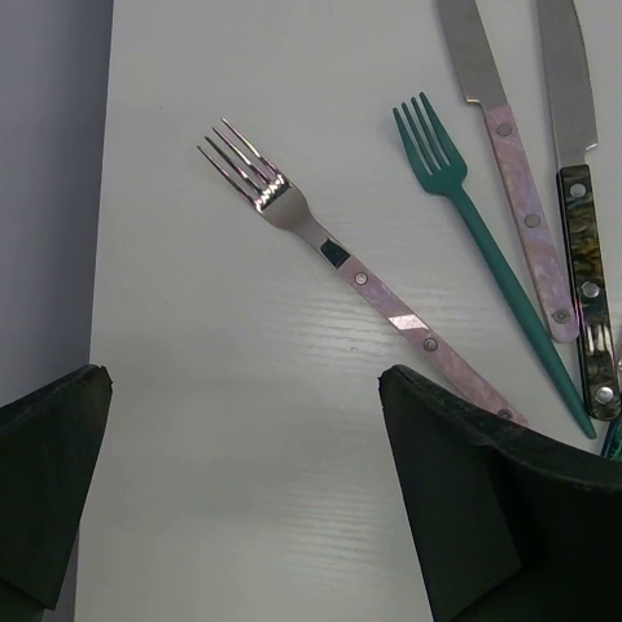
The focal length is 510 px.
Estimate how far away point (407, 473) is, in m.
0.124
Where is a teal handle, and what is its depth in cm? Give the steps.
Position in the image: (518, 301)
Edges: (456, 190), (594, 437)
Size in pixels = √((594 - 456)² + (437 - 190)²) = 283 px
Physical size ≈ 12.9 cm
Depth = focal length · physical size / size in pixels = 510 · 12.9 / 283 = 23.2 cm
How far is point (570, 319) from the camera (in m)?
0.226
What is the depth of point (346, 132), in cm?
26.8
